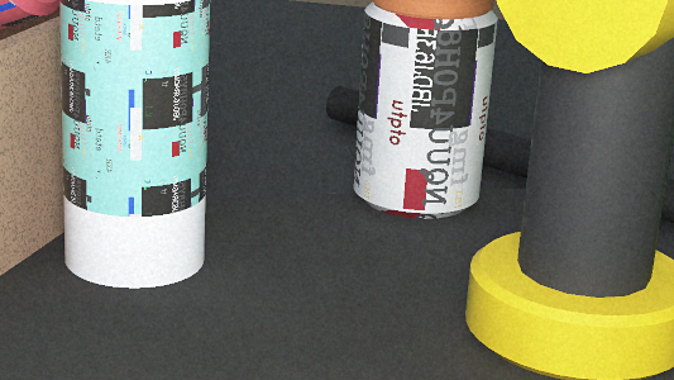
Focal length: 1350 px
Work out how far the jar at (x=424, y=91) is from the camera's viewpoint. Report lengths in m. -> Around 0.774 m.
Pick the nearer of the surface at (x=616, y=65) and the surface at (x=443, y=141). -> The surface at (x=616, y=65).
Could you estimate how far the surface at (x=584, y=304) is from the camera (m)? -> Around 0.629 m.
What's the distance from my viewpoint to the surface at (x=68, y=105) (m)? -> Around 0.676 m.
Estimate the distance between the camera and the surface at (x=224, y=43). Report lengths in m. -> Around 1.166 m.
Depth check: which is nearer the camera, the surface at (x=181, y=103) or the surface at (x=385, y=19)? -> The surface at (x=181, y=103).
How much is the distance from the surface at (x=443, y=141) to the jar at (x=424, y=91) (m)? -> Around 0.032 m.
